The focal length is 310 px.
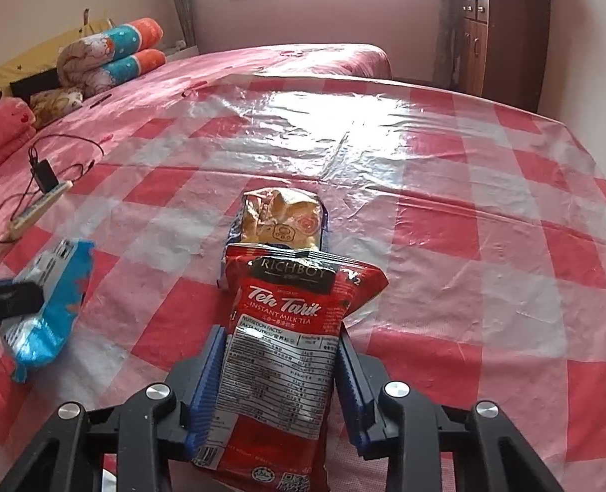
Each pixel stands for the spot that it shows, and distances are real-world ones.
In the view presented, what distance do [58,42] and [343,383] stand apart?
2684mm

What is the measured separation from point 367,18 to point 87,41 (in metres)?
2.014

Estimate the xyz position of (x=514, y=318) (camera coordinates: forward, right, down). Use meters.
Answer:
(0.133, 0.114, 0.037)

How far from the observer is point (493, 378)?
0.373ft

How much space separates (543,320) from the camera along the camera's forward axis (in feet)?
0.421

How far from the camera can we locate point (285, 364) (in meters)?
0.101

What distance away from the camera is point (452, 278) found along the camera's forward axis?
155 mm

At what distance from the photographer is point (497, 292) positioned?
14.6 centimetres

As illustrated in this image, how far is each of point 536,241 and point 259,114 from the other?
0.304 metres

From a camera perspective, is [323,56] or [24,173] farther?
[323,56]

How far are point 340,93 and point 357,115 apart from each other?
74 mm

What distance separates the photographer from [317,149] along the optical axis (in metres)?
0.261

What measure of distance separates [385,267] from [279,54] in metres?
1.383

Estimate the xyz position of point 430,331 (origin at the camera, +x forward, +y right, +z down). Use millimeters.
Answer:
(136, 62, 40)

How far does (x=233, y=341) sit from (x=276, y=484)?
0.182 feet

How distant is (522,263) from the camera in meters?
0.157

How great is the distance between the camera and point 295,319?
11.1cm

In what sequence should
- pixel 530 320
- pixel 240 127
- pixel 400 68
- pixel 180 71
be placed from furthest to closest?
pixel 400 68 > pixel 180 71 > pixel 240 127 > pixel 530 320

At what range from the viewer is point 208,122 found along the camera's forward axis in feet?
1.100

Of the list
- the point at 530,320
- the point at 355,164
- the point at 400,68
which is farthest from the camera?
the point at 400,68

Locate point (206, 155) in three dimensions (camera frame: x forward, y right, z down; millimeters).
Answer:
(275, -90, -87)

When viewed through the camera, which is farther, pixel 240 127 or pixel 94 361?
pixel 240 127

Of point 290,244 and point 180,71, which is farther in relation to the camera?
point 180,71
